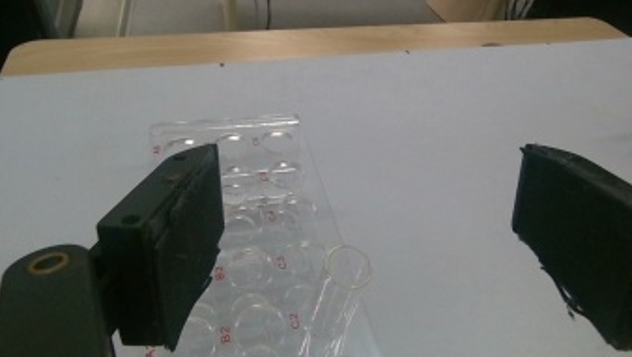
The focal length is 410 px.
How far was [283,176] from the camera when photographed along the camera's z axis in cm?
19.8

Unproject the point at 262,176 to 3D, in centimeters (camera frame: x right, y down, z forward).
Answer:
(-2.5, -0.1, 19.6)

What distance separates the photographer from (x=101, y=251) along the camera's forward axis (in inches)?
2.64

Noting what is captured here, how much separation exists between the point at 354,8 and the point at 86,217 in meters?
2.07

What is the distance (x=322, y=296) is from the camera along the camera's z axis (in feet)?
0.51

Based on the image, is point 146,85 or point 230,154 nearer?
point 230,154

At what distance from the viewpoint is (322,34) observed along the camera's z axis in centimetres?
48.7

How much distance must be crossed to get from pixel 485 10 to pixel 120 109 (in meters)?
1.79

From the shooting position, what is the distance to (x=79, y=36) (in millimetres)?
1662

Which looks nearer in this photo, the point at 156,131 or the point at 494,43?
the point at 156,131

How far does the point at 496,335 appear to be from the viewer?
0.734 ft

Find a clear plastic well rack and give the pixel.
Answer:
(249, 171)

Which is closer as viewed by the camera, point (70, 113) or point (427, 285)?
point (427, 285)

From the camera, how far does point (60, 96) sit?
332 millimetres

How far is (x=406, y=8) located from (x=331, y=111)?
2057 millimetres

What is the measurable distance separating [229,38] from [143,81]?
0.14 metres

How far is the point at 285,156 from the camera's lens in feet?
0.68

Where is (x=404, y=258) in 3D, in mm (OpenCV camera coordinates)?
(55, 50, 253)
